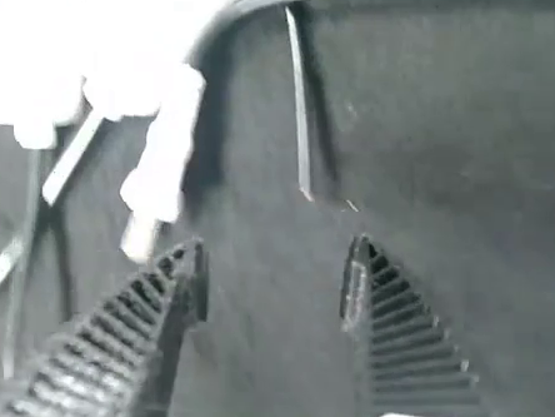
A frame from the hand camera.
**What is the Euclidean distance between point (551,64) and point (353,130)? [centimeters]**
They're about 4.7 centimeters apart.

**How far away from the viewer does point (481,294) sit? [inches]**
The depth is 5.7 inches.

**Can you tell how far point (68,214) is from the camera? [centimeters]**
It's roughly 19.1 centimeters from the lens.

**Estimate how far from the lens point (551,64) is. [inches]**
Roughly 5.1 inches.

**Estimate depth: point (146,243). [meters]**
I'd estimate 0.167 meters.

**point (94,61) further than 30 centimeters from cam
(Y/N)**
N

